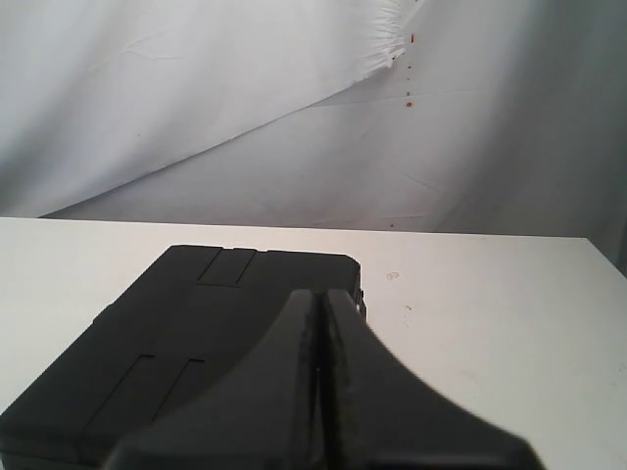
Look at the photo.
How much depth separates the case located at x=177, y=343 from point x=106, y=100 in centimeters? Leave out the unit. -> 56
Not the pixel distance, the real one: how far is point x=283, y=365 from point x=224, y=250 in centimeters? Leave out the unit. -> 46
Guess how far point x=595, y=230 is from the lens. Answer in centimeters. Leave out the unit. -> 101
